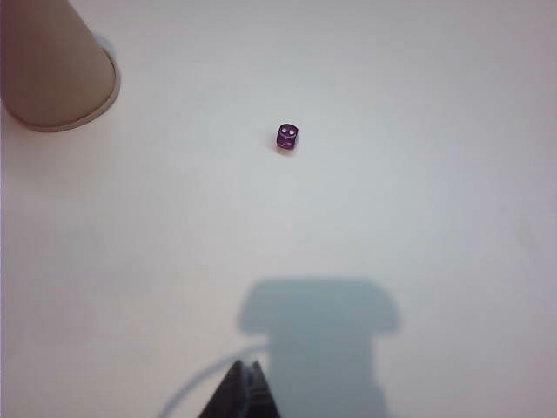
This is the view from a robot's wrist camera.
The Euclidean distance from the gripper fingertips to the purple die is 17.5 centimeters.
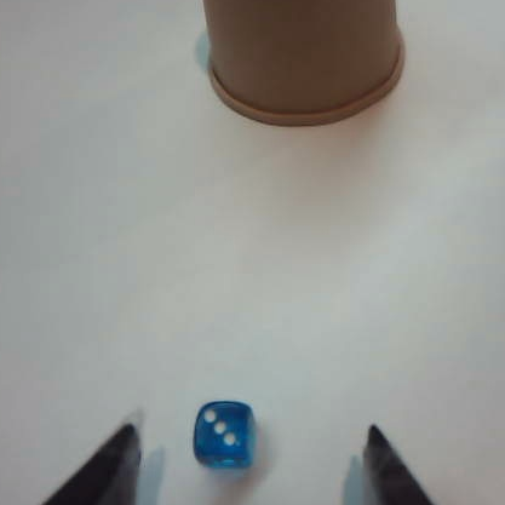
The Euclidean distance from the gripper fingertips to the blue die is 2.3 centimeters.
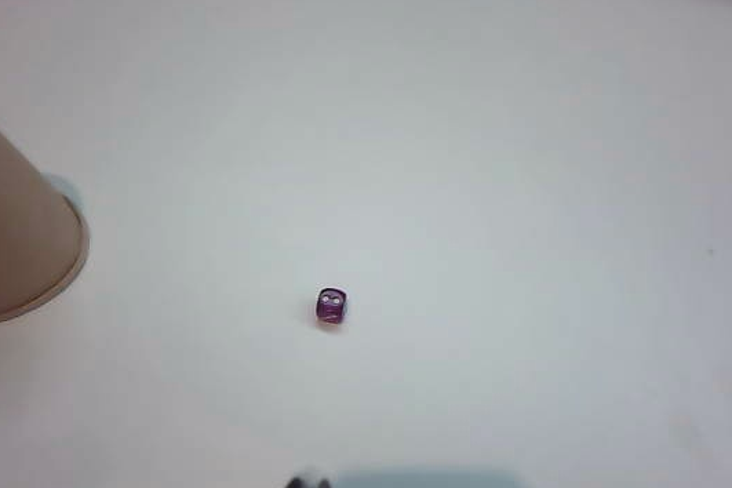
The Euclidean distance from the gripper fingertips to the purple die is 18.0 centimeters.
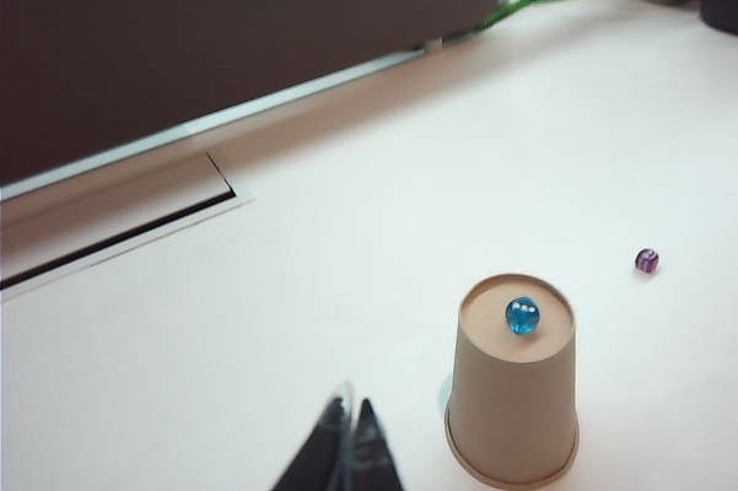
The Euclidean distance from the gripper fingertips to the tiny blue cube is 16.7 centimeters.
